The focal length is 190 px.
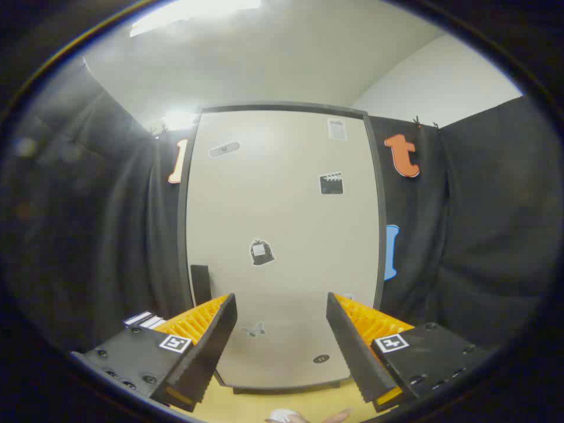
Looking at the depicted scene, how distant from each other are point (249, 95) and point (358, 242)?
2122mm

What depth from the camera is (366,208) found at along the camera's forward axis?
325 millimetres

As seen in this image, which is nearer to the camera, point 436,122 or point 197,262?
point 197,262

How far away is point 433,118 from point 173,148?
5.327ft

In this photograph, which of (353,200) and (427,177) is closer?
(353,200)

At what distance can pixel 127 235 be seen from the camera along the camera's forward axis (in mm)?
687

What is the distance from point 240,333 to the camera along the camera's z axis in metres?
0.287

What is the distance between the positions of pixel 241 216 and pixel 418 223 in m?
0.917

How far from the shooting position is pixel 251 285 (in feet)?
0.976

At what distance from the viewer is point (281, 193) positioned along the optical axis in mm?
319

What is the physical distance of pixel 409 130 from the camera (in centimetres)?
86.2

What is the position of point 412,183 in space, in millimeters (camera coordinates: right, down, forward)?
(686, -181, 839)

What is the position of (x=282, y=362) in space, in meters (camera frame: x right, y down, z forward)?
(-0.003, 0.374, 0.290)

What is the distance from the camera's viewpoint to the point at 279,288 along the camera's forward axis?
0.300 meters

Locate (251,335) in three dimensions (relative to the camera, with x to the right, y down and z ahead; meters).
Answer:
(-0.060, 0.268, 0.289)

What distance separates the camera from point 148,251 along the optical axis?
78.4 cm

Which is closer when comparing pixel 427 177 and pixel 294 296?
pixel 294 296

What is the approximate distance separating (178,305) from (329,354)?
75.7cm

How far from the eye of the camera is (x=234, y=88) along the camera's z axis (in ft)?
5.150

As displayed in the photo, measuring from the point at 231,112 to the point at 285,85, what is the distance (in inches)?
68.37

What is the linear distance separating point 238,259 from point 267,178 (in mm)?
163
